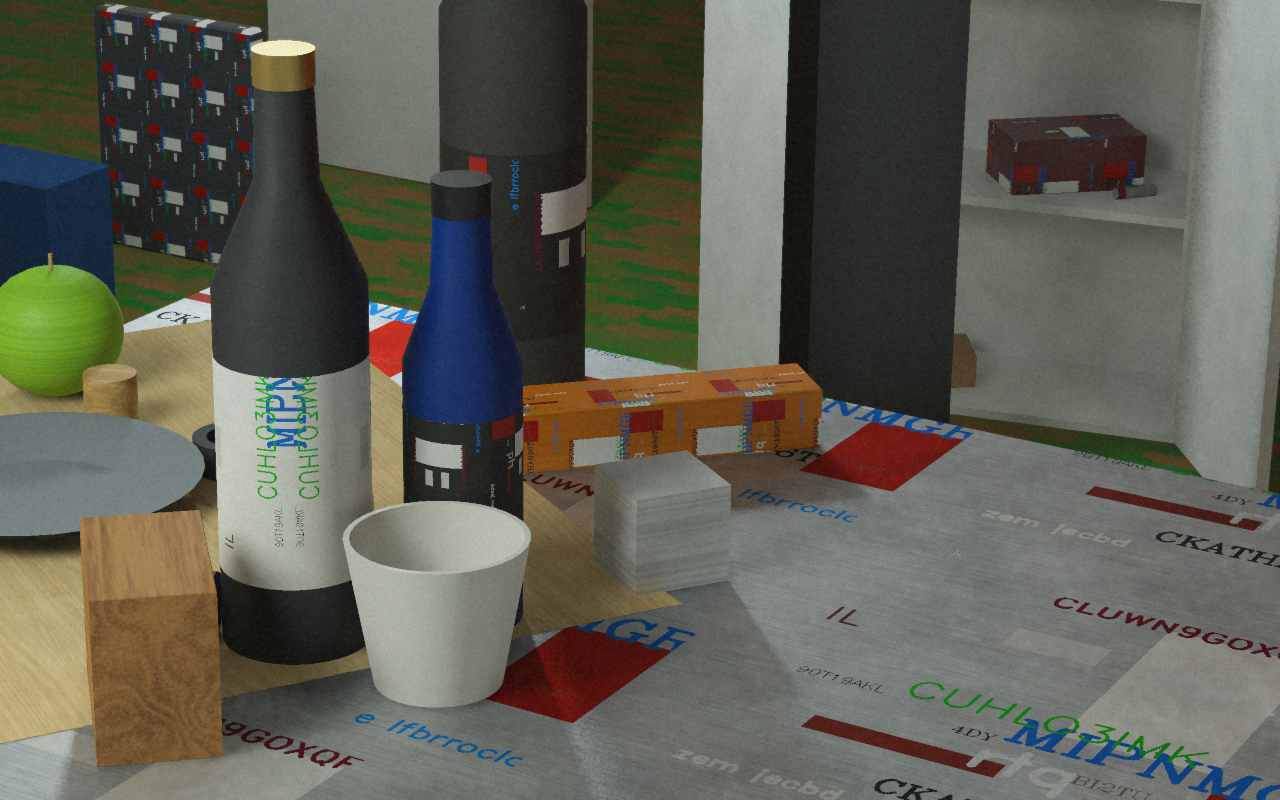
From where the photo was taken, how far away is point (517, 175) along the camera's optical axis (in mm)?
1843

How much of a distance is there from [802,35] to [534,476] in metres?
1.159

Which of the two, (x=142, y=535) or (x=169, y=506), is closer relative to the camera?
(x=142, y=535)

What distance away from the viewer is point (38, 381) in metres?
1.864

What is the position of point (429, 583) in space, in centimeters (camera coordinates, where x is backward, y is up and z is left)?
(-146.8, -8.6, 9.8)

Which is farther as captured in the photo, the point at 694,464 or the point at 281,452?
the point at 694,464

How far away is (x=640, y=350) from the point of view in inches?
150.47

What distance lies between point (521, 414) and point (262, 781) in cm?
24.0

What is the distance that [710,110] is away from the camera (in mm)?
3577

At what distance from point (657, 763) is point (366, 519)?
0.635ft

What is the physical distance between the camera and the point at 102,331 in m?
1.866

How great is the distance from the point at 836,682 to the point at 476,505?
196 mm

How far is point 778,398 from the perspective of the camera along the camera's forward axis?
5.947 feet

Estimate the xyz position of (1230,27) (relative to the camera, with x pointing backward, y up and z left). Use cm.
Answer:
(-330.2, 39.1, -62.0)

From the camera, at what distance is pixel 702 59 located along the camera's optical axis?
16.926ft

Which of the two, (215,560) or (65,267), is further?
(65,267)

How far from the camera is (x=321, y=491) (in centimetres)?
151.8
